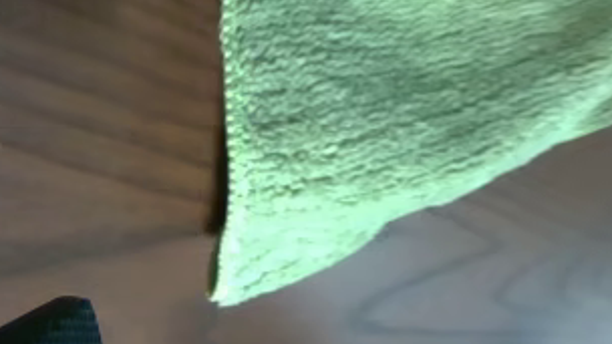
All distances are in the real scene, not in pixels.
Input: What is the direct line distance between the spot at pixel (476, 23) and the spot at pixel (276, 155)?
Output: 3.4 in.
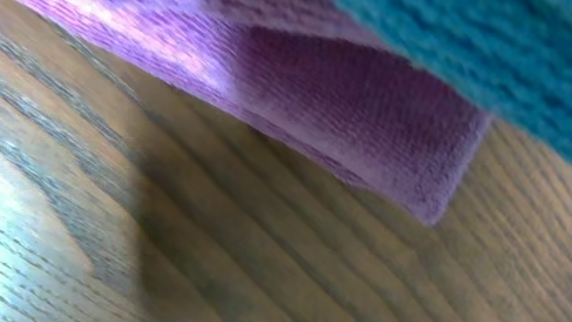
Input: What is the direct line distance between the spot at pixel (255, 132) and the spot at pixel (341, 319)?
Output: 3.0 in.
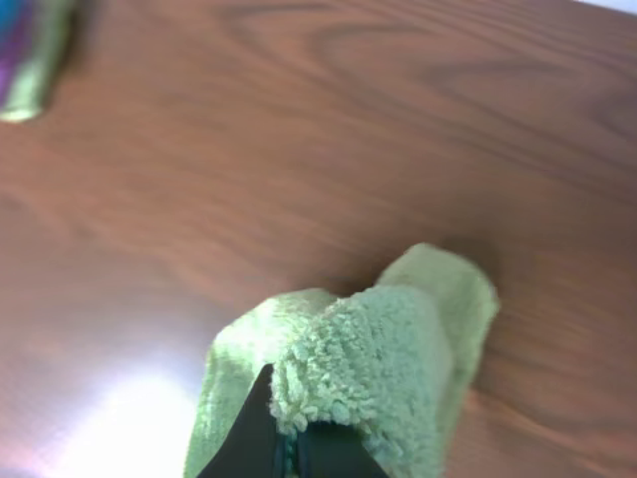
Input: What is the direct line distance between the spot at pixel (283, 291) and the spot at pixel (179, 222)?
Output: 4.3 in.
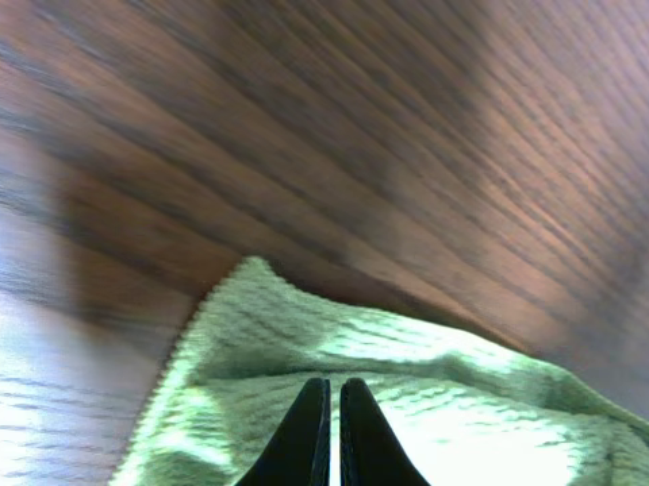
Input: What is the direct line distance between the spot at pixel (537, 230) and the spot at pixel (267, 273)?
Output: 4.1 in.
